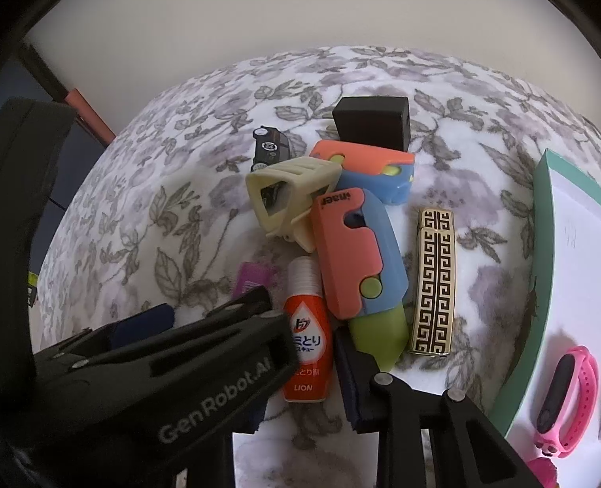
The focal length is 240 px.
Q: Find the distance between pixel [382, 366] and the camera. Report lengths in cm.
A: ~9.9 centimetres.
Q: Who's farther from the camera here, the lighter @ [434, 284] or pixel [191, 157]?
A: Pixel [191, 157].
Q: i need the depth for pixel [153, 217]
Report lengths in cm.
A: ~22.2 centimetres.
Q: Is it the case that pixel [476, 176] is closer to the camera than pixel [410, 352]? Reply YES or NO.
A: NO.
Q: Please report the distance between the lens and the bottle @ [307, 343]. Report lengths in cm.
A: ~10.6 centimetres.
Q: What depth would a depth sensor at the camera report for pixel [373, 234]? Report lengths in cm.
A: ~12.1 centimetres.
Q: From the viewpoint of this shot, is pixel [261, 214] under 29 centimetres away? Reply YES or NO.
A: YES.
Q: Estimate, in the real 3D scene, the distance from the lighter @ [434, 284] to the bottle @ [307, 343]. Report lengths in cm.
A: ~6.8 centimetres.
